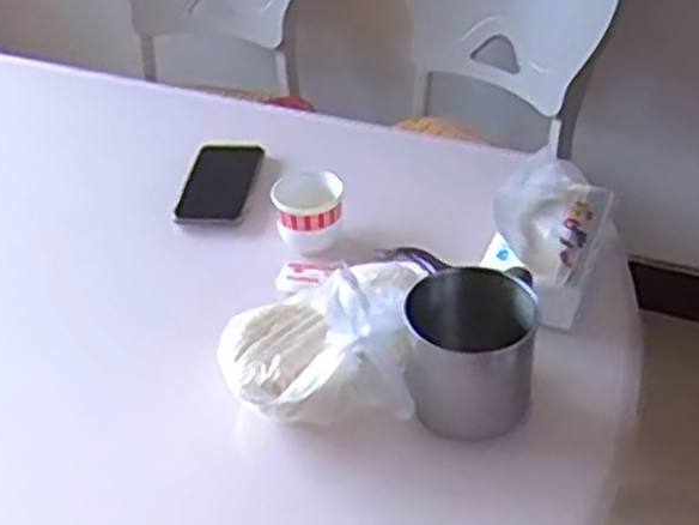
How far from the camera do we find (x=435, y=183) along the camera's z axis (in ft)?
3.869

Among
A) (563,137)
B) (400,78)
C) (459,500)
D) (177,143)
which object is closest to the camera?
(459,500)

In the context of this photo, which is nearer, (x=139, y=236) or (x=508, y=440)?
(x=508, y=440)

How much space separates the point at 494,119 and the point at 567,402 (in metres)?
1.095

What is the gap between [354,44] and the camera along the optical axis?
1879 millimetres

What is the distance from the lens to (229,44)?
196.6 cm

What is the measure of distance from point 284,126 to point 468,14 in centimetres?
62.6

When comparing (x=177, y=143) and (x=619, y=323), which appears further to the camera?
(x=177, y=143)

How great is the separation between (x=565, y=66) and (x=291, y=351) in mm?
1043

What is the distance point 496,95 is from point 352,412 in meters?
1.138

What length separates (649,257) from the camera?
222.2cm

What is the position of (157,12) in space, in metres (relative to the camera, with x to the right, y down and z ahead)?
(-0.401, -0.521, 1.991)

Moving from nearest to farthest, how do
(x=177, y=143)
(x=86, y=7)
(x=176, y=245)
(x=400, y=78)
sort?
(x=176, y=245)
(x=177, y=143)
(x=400, y=78)
(x=86, y=7)

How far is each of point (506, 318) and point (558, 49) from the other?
3.122 ft

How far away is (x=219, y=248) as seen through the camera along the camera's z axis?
0.996m

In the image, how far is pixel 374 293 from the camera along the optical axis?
743mm

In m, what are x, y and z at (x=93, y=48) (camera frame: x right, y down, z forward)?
(-0.585, -0.490, 2.192)

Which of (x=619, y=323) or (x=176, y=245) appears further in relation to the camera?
(x=176, y=245)

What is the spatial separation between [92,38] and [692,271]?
4.885ft

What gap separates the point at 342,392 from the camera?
2.427 feet

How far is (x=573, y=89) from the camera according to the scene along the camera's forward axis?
1659 mm

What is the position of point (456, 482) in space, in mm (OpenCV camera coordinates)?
(93, 191, 823)

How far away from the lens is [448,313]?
0.747 meters
